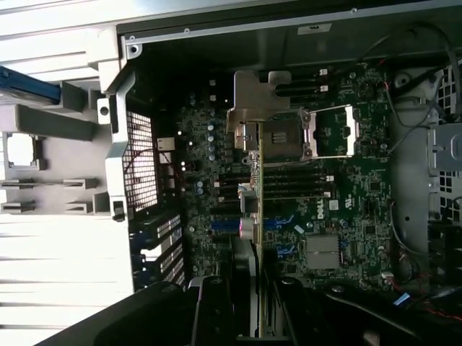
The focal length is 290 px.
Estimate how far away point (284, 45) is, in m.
0.305
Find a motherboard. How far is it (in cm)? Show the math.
Pixel: (305, 191)
Edge pixels: (181, 178), (389, 176)
Size in the image = √((389 - 181)² + (178 - 176)²) = 208 px
True size ≈ 27.9 cm
Distance = focal length · true size / size in the image = 290 · 27.9 / 208 = 38.9 cm
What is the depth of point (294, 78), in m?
0.374
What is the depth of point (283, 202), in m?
0.389
